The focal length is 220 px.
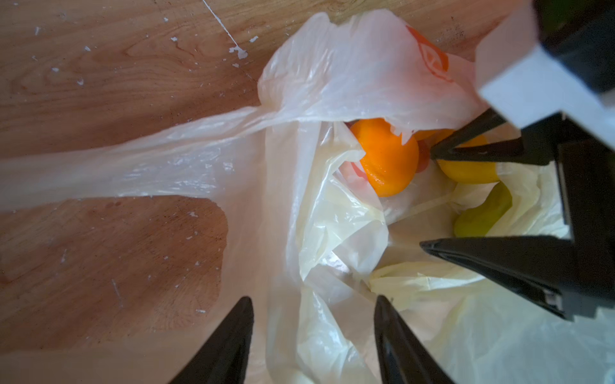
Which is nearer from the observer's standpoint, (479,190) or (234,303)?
(234,303)

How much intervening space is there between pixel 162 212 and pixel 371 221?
177 mm

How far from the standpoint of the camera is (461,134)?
16.6cm

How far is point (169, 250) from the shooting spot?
173 millimetres

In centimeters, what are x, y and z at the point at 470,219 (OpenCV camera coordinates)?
(17.7, 3.7, 24.2)

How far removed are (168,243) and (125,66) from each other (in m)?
0.144

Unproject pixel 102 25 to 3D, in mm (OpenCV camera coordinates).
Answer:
(-178, -126, 181)

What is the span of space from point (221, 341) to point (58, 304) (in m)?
0.173

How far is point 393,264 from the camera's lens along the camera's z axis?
0.223 meters

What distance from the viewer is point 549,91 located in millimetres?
78

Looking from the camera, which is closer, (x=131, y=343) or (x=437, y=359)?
(x=131, y=343)

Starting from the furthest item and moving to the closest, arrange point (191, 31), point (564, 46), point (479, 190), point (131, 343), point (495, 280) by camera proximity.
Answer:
point (479, 190) > point (191, 31) > point (131, 343) > point (495, 280) > point (564, 46)

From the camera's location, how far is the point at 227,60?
0.684 ft

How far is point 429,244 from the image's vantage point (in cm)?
15.3

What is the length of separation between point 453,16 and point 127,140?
16.99 inches

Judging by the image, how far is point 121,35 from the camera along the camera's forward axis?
18.5cm

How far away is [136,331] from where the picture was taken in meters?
0.161
